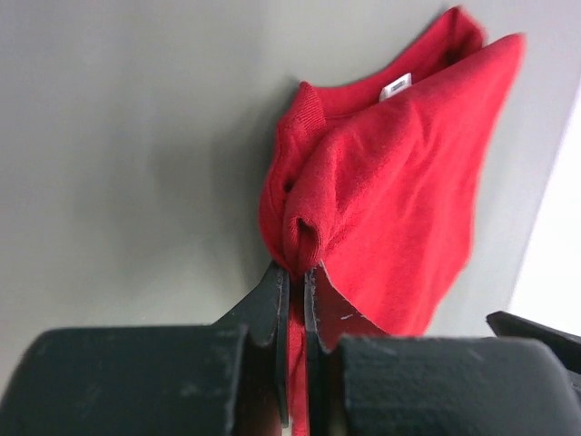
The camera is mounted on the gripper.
<question>Tell me how far into the scene the spot at pixel (182, 195) sits, measured from the camera. Give it in inches. Round it.</question>
<answer>6 in.</answer>
<question>Find the depth of the spot at pixel (180, 149). Give it in inches. Round it.</question>
<answer>5 in.</answer>
<question>What is the distance between the camera and the spot at pixel (350, 115)? Give it in inches. Round it.</question>
<answer>7 in.</answer>
<question>whats closer to the camera the spot at pixel (334, 386) or the spot at pixel (546, 241)</question>
<answer>The spot at pixel (334, 386).</answer>
<question>Ranking the spot at pixel (457, 284) and the spot at pixel (193, 205) by distance from the camera, which comes out farther?</question>
<answer>The spot at pixel (457, 284).</answer>
